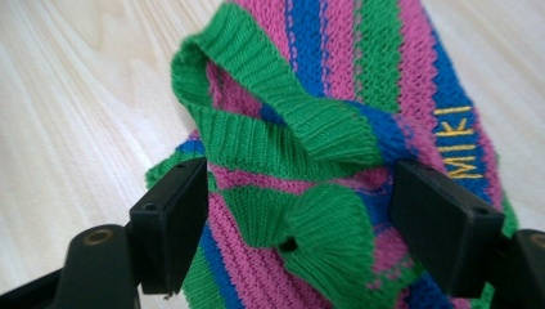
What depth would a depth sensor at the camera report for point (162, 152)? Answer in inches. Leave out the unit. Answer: 5.6
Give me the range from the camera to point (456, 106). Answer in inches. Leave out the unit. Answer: 4.3
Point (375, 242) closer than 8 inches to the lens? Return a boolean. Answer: true
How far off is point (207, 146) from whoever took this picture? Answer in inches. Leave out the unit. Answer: 4.1
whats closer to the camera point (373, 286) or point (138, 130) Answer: point (373, 286)
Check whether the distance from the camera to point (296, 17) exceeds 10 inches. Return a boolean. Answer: false
